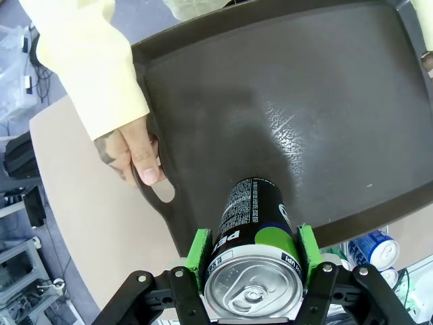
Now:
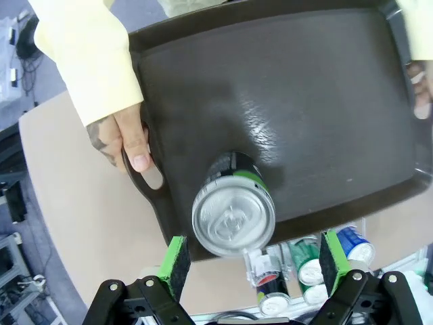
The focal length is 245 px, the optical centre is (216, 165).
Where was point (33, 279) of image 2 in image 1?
[53, 282]
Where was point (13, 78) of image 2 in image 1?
[28, 86]
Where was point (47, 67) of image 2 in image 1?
hidden
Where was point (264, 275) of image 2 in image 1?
hidden
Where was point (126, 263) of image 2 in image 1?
[138, 265]
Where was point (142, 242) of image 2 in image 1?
[153, 243]
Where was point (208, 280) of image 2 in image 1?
hidden
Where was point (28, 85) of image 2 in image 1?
[43, 92]
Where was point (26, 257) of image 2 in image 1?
[45, 261]
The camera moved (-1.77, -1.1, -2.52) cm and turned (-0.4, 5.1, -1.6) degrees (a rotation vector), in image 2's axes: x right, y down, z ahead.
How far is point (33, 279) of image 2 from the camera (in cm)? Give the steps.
In image 1: (53, 282)
Lens distortion: too large to triangulate
Estimated depth ≈ 158.2 cm
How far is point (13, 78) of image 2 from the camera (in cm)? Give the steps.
In image 1: (28, 86)
Lens distortion: too large to triangulate
Estimated depth ≈ 129.5 cm
